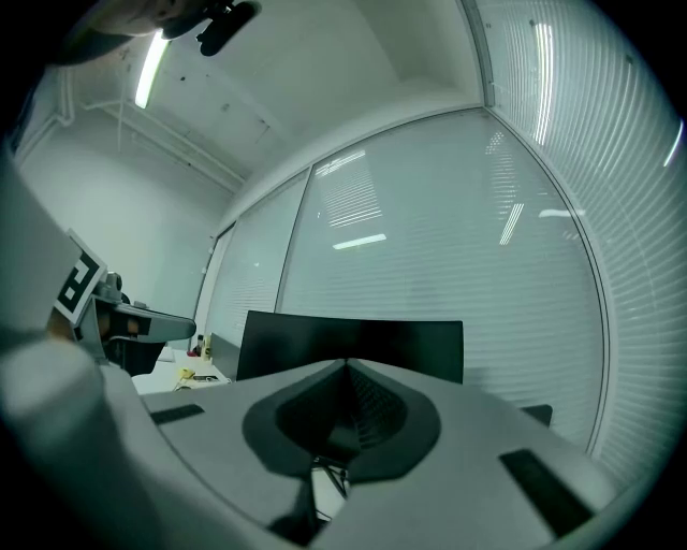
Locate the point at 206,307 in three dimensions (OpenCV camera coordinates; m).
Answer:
(-1.613, 0.349, 1.525)

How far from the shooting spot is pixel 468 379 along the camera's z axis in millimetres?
316

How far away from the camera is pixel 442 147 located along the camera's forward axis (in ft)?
1.864

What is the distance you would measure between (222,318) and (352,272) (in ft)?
4.005

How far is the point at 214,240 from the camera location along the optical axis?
2244 mm

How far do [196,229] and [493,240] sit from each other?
11.180 ft

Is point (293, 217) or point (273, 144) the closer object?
point (293, 217)

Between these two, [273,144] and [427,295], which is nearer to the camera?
[427,295]

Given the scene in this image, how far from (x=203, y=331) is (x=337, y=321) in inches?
73.62

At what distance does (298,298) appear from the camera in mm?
719

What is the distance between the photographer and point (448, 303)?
1.338 feet

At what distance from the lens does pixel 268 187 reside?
145.4 cm

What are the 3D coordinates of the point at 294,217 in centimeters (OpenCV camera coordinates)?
(-32.0, -37.5, 95.3)

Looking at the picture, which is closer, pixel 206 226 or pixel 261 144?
pixel 261 144

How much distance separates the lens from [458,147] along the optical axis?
20.63 inches

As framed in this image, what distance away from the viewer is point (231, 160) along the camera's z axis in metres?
2.095

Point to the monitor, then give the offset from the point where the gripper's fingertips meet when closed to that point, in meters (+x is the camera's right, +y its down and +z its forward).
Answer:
[349,335], offset (0.015, 0.078, 0.248)

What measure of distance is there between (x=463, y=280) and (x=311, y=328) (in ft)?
1.425
